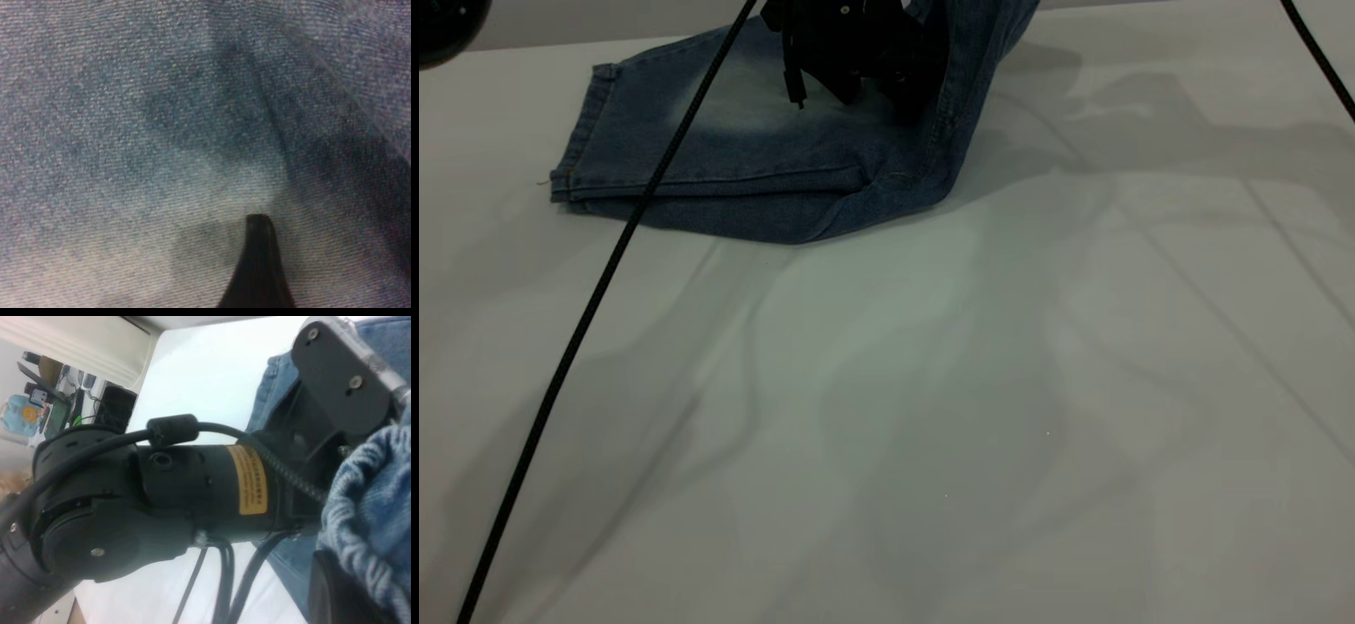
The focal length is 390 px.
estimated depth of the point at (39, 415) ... 261.3 cm.
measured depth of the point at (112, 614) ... 67.2 cm.
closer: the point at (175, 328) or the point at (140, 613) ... The point at (140, 613).
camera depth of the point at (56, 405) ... 213.1 cm.
